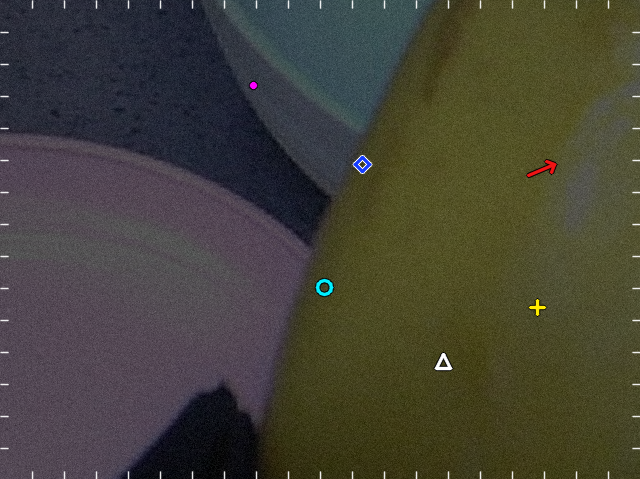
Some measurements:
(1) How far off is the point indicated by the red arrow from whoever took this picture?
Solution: approximately 9.6 cm
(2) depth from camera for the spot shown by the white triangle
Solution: approximately 9.8 cm
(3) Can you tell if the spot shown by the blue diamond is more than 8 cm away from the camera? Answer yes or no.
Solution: yes
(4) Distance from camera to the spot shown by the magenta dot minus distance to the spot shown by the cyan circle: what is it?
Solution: approximately 16.2 cm
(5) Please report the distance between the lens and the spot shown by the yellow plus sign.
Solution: approximately 9.6 cm
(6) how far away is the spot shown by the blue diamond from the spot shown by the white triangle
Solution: approximately 2.1 cm
